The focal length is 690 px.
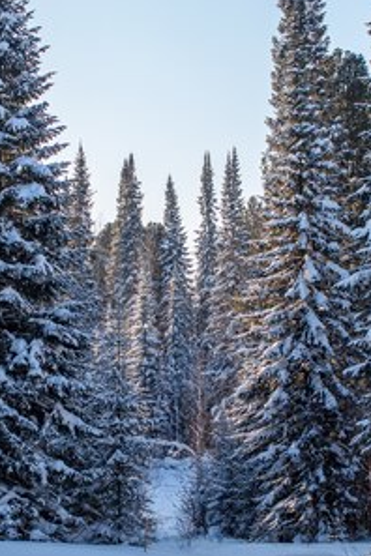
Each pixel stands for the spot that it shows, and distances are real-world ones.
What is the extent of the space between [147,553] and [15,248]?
25.0 ft

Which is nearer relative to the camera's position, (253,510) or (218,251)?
(253,510)

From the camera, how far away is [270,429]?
20.9 meters

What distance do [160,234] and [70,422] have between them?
2200 inches

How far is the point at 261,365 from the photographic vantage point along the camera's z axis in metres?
21.8

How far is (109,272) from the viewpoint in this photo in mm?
63748

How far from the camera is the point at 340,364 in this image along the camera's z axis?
859 inches

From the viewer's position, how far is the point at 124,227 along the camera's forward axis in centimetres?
6613

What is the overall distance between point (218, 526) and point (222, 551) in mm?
11966

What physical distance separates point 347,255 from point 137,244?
46407 millimetres

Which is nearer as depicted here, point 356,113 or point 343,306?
point 343,306

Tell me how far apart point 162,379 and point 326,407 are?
30.8m

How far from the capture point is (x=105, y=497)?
2135cm

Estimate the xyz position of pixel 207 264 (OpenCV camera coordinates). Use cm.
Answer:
(187, -107, 6232)

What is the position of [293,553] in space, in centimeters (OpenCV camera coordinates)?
(247, 629, 1545)

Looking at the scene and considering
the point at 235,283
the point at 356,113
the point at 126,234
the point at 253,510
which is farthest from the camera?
the point at 126,234

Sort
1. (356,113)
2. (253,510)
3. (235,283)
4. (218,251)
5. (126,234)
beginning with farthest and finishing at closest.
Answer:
(126,234)
(218,251)
(235,283)
(356,113)
(253,510)

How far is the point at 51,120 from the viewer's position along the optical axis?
59.5ft

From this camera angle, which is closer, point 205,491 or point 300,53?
point 300,53

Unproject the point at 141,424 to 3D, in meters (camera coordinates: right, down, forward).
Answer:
(-1.44, 4.80, 22.32)

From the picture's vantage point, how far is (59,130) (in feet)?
59.8

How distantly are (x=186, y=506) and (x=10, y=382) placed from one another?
15.7 metres

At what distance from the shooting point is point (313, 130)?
73.7 ft
